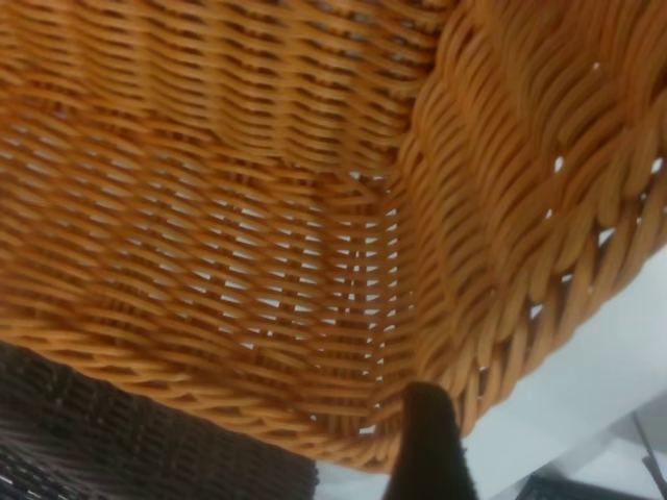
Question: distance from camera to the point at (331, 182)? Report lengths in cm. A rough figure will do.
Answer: Around 25 cm.

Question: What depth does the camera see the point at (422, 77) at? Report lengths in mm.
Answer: It's 212 mm away.

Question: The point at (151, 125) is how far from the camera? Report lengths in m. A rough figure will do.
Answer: The depth is 0.25 m.

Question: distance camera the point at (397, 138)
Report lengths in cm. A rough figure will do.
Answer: It's about 23 cm away.

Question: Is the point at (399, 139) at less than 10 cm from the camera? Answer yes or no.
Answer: No

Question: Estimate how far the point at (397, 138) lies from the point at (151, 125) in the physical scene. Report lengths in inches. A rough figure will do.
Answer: They're about 4 in apart.

